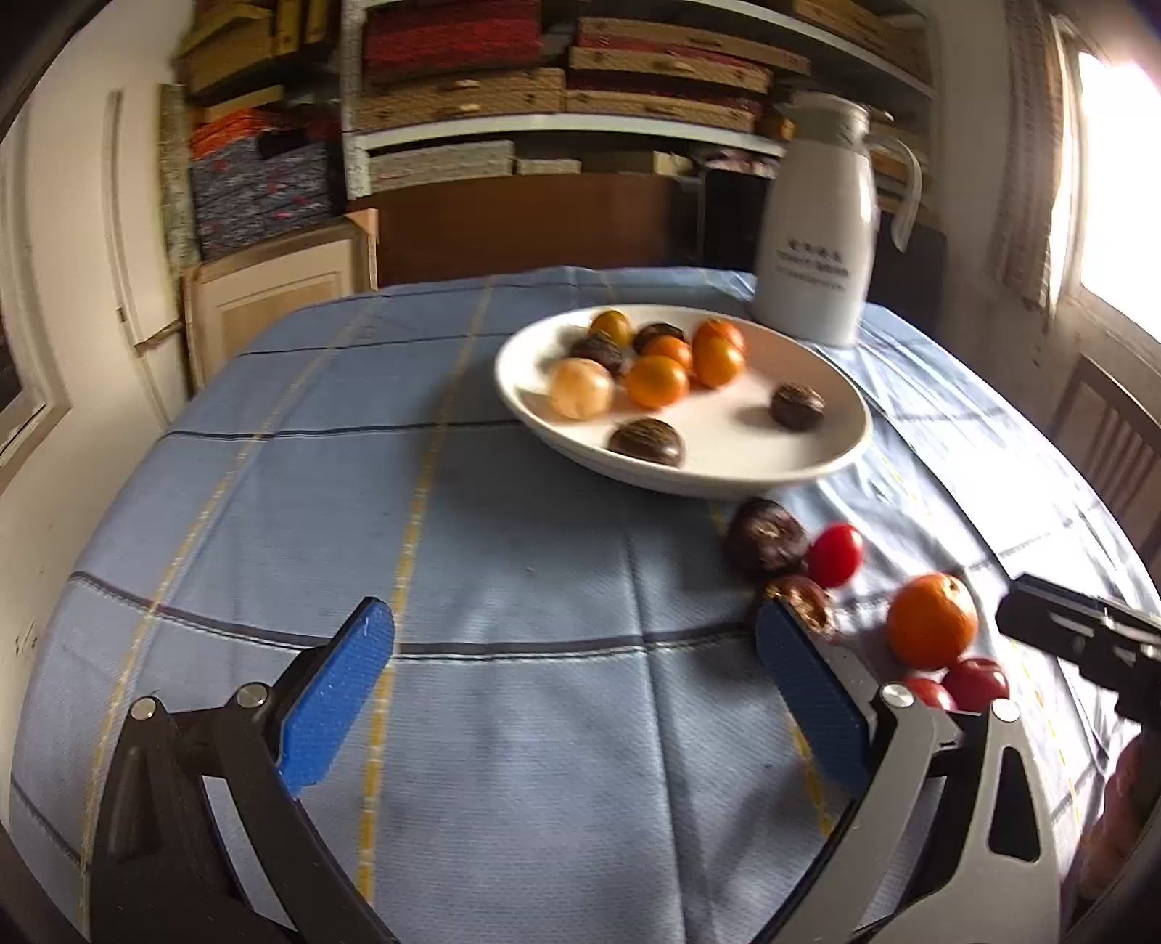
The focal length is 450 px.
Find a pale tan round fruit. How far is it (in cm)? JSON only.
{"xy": [582, 388], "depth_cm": 26.3}
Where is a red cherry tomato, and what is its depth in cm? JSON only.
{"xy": [836, 552], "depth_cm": 17.7}
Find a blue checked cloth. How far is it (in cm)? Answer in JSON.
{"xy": [594, 768], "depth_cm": 13.1}
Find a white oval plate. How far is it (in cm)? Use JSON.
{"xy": [735, 450], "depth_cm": 26.2}
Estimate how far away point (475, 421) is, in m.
0.296
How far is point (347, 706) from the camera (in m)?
0.079
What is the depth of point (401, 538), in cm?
21.4
